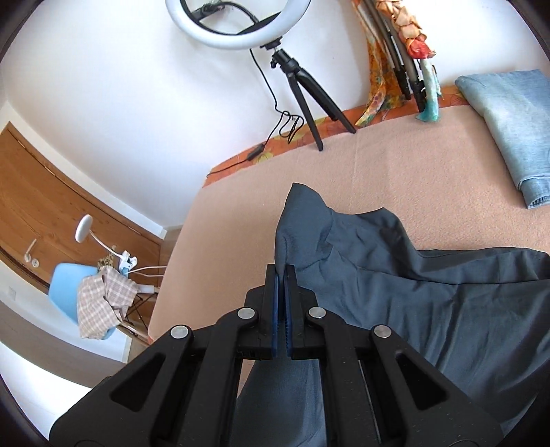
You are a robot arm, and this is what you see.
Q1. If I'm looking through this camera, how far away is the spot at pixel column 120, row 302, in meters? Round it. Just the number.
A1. 0.65

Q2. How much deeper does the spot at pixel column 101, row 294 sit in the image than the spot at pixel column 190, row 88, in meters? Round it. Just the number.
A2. 0.17

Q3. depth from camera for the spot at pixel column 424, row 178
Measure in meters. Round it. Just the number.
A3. 0.24

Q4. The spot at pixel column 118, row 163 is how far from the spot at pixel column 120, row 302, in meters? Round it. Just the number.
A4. 0.71

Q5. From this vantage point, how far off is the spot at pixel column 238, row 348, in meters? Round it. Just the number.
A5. 0.06

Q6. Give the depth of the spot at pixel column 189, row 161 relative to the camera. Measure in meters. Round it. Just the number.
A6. 0.74

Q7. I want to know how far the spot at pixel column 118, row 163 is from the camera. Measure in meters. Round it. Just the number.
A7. 0.88

